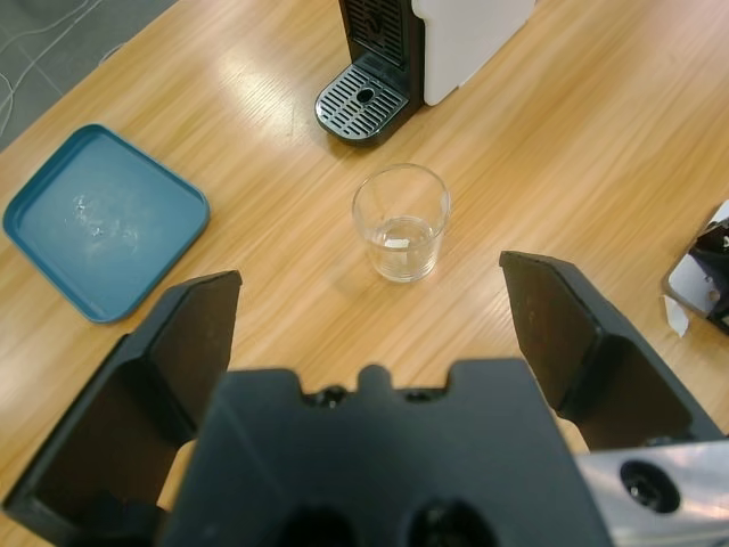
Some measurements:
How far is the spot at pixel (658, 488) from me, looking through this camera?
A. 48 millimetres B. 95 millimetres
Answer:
A
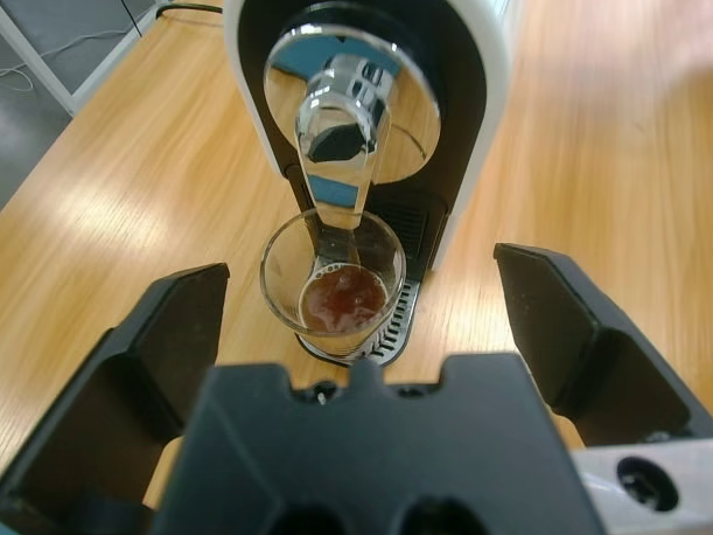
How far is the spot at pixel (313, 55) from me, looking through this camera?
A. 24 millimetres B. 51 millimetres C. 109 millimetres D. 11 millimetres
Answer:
C
